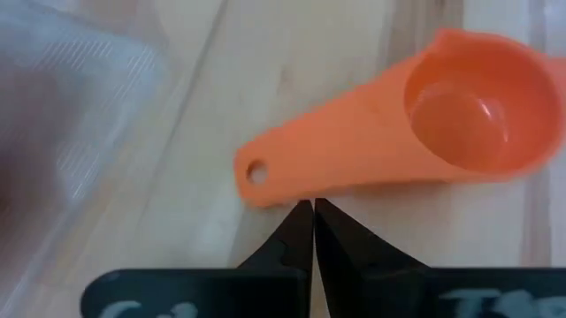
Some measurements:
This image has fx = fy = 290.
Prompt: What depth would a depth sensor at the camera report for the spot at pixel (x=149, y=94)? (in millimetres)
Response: 141

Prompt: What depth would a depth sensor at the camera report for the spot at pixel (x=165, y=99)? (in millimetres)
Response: 141

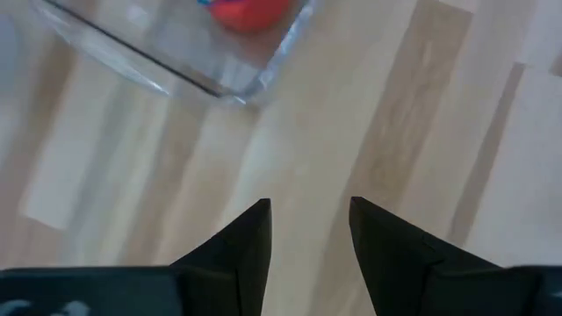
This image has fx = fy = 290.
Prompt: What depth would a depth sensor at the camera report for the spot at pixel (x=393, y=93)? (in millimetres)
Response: 236

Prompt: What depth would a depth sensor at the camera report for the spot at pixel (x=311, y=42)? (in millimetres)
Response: 241

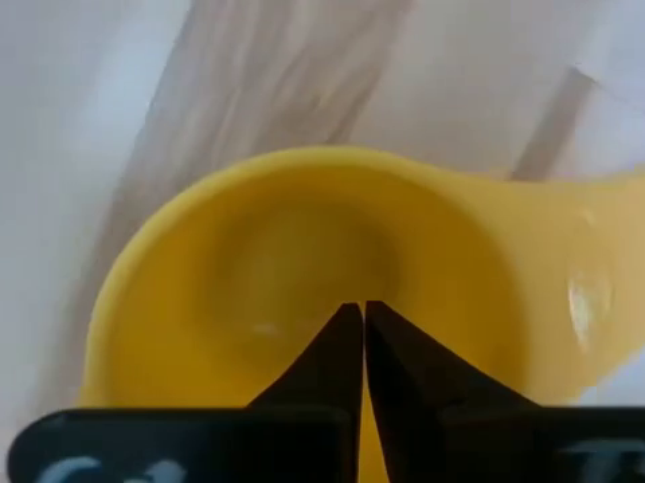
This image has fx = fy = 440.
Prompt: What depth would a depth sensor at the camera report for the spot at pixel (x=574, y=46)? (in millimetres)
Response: 110

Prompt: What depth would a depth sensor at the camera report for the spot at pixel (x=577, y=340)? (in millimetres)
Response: 129

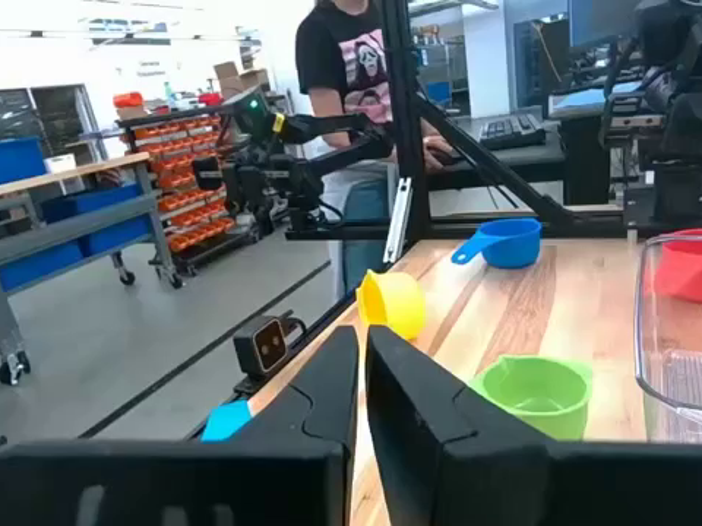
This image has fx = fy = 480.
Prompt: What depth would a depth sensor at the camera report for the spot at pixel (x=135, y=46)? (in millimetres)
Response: 4263

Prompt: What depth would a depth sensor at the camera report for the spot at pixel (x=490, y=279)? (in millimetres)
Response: 624

